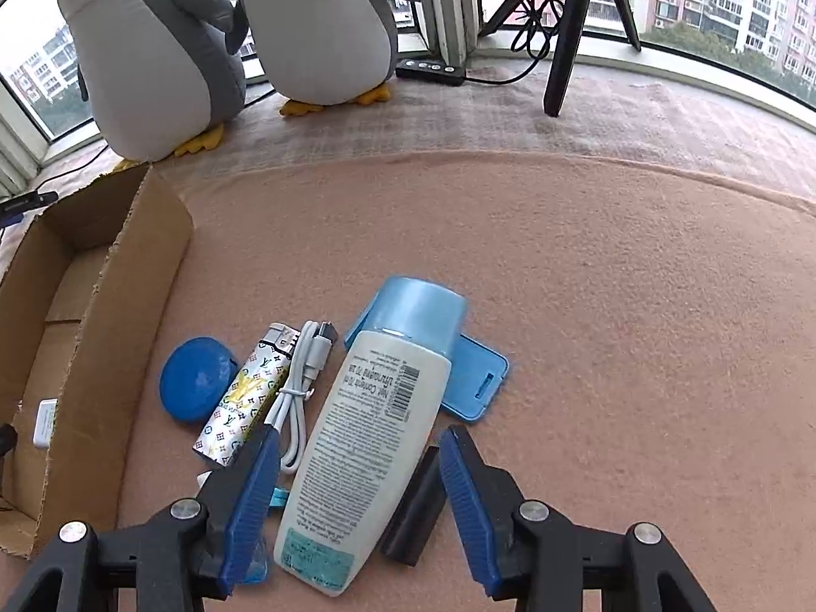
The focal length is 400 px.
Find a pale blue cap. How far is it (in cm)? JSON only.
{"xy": [422, 312], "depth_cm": 16.8}
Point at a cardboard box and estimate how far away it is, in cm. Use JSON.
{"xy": [72, 323], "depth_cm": 26.8}
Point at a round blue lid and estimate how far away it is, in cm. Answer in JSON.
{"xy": [197, 373], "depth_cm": 20.4}
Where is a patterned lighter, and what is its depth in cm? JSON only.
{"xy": [247, 399], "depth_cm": 18.7}
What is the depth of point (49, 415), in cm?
19.3
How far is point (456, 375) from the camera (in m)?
0.183
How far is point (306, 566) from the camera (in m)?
0.144
